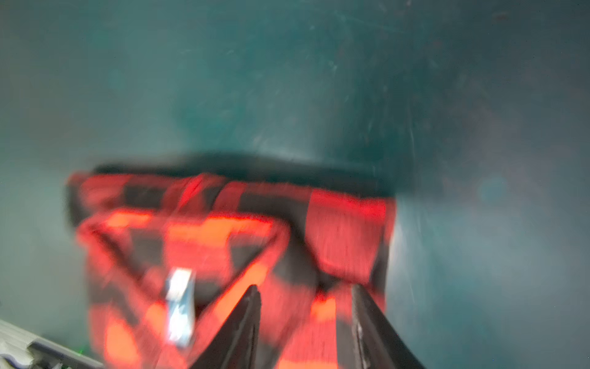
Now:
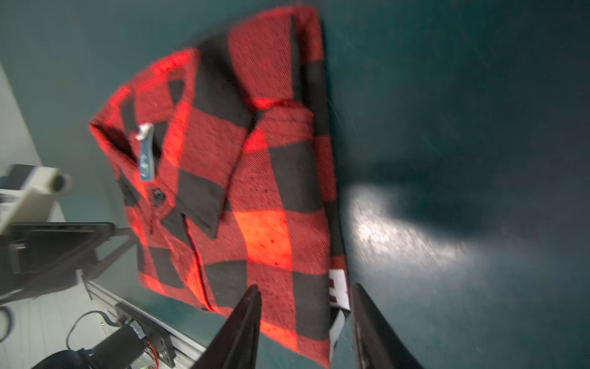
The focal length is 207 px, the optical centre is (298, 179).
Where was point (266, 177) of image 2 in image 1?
[325, 335]
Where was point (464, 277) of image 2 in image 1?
out of view
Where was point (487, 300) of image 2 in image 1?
out of view
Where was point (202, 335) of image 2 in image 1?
out of view
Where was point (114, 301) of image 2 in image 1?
[23, 337]
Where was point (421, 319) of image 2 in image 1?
out of view
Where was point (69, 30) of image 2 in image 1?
out of view
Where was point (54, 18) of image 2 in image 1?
out of view
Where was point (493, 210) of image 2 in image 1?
out of view
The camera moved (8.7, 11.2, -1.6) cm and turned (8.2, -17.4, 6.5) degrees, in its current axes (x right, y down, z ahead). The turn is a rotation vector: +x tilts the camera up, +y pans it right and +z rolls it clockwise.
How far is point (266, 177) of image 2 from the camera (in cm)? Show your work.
Match in image 1: (325, 335)
Lens distortion: small, but non-square pixels can throw off triangulation
Depth ≈ 12.6 cm
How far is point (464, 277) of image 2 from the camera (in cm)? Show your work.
Match in image 1: out of view, so can't triangulate
Depth ≈ 11.4 cm
